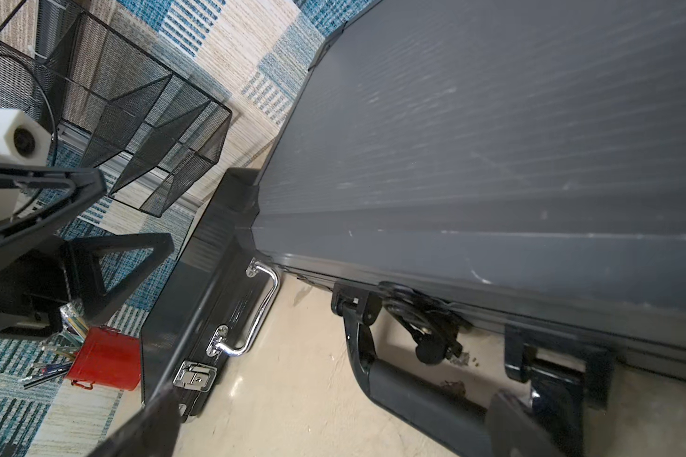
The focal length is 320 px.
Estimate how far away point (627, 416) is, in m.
0.133
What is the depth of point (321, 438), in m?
0.243
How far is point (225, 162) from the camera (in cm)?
78.0
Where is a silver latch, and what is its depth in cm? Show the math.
Pixel: (194, 377)
Edges: (178, 372), (213, 381)
Apparent span = √((213 − 178)² + (381 − 372)²) = 36 px
True span ≈ 4.1 cm
Depth = focal length × true span ÷ apparent span = 320 × 4.1 ÷ 36 = 36.4 cm
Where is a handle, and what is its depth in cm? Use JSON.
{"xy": [254, 332], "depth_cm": 36.8}
